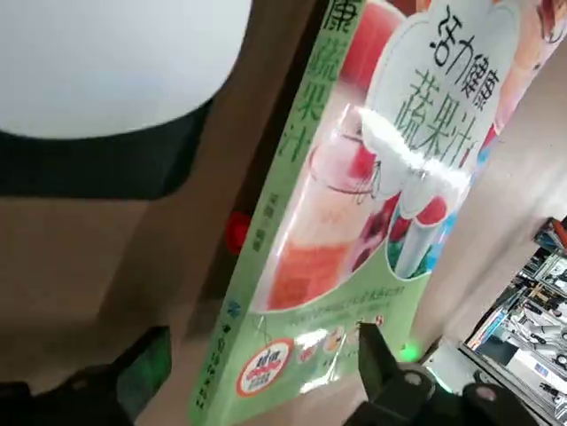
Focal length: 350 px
fingertip-to-colourful cover @ x=391, y=128 displacement ... Right by 0.049 meters, then up by 0.087 meters, then back by 0.013 meters
